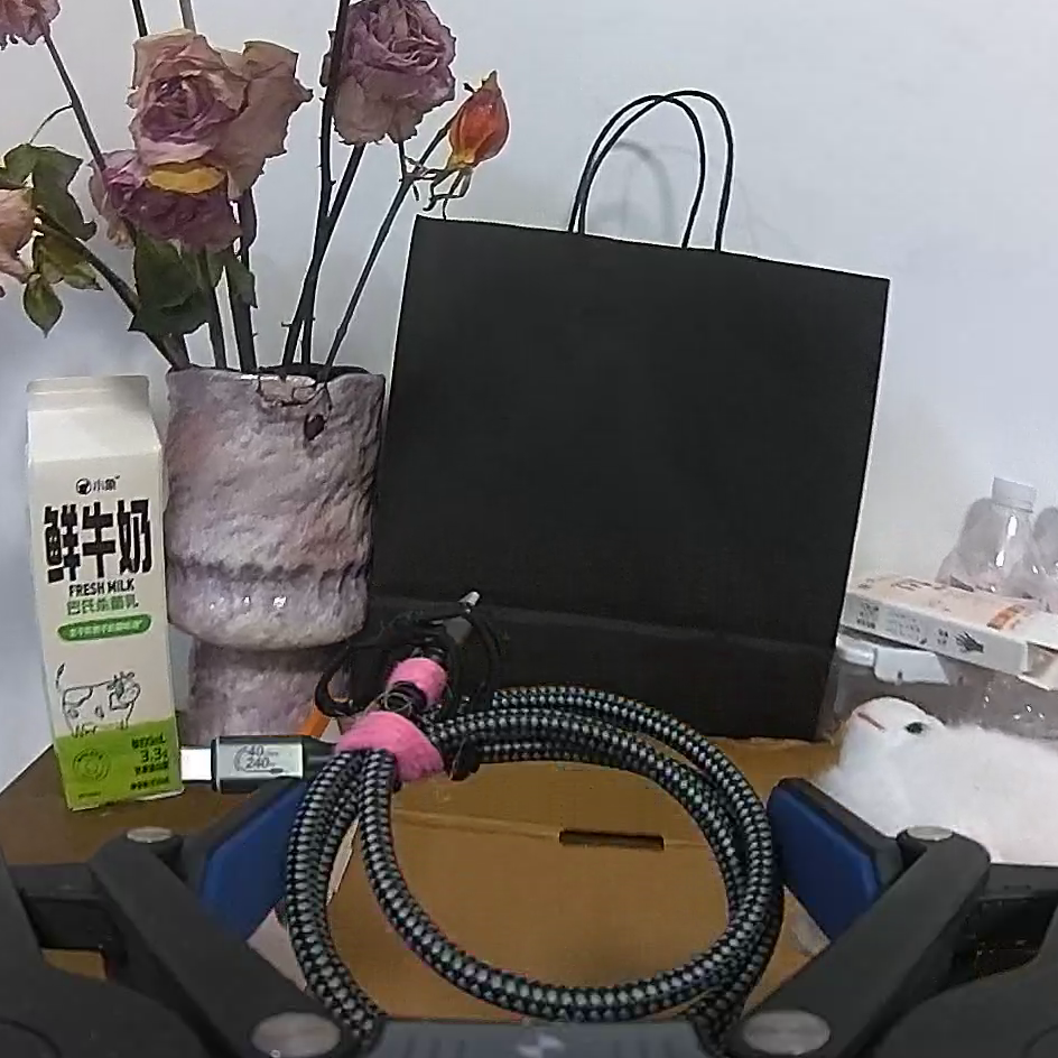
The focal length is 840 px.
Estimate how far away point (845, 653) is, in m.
0.450
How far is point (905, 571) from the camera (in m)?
0.555
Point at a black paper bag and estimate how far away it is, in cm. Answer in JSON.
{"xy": [631, 437], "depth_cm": 42.0}
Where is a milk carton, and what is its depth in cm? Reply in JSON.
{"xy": [95, 447], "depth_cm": 37.6}
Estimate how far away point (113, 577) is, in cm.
39.3
